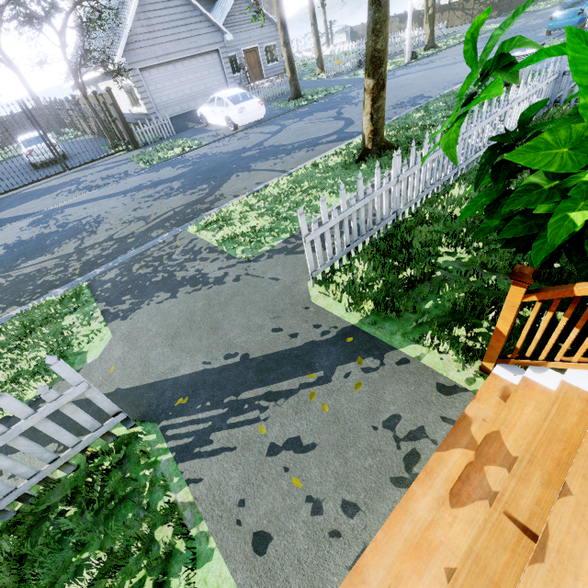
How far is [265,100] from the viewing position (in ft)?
61.3

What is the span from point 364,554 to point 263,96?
2187 cm

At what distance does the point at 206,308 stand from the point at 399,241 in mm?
3105

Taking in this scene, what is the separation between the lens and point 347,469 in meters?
2.36

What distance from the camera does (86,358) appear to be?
13.5 ft

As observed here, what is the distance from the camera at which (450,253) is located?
4.16 metres

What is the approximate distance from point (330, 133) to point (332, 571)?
38.3 ft

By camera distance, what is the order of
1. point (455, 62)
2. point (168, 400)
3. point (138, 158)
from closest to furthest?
1. point (168, 400)
2. point (138, 158)
3. point (455, 62)

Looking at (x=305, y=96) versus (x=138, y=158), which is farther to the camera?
(x=305, y=96)

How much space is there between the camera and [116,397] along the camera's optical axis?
3.48 meters

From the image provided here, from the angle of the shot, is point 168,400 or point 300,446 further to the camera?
point 168,400

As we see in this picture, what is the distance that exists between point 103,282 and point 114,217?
3.68 meters

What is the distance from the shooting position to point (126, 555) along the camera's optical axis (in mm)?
2260

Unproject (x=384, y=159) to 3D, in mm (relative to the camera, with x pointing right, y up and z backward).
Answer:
(2321, 3451, -7539)

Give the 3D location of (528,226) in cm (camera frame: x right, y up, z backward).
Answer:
(191, 55, -239)

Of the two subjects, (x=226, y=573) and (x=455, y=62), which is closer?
(x=226, y=573)

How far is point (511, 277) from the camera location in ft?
6.63

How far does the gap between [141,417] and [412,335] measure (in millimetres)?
3086

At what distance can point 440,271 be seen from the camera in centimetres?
391

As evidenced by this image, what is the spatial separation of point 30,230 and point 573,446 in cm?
1266

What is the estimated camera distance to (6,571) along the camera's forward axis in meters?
2.32

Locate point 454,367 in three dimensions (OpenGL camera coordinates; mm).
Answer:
(1544, -712, -2832)

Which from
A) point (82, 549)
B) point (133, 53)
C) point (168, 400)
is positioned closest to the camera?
point (82, 549)
